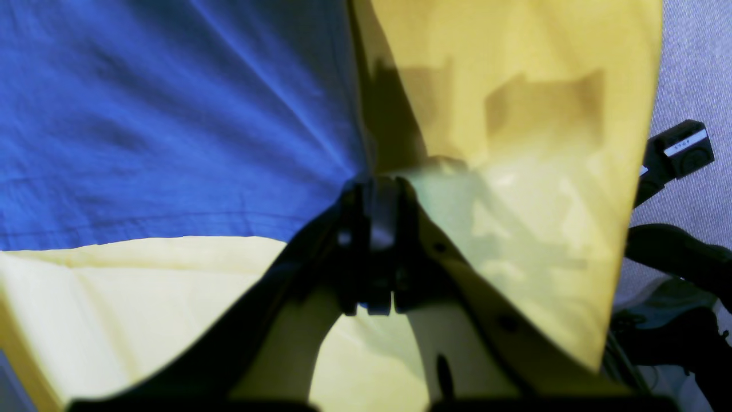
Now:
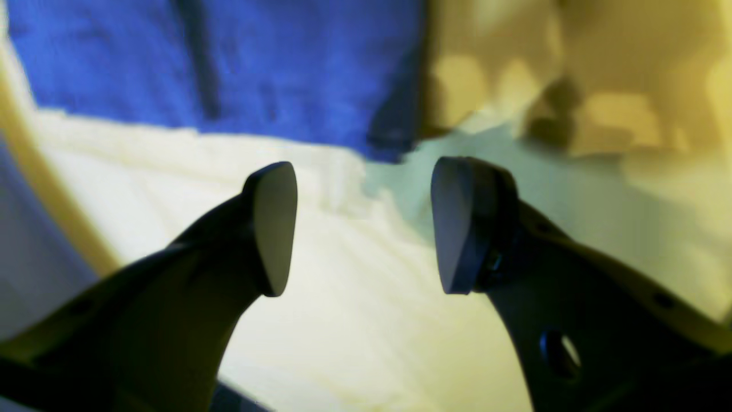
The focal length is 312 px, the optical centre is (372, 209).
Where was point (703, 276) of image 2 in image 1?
[544, 251]
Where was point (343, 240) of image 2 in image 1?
hidden
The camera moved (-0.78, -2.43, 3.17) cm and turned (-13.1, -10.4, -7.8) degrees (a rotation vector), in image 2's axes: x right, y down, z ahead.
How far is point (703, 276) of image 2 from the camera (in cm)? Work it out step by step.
Match in image 1: (544, 251)
Lens distortion: too large to triangulate
Depth by eye ≈ 11.5 cm
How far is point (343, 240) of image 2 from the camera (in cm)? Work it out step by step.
Match in image 1: hidden, so can't triangulate
Depth by eye ≈ 19.3 cm
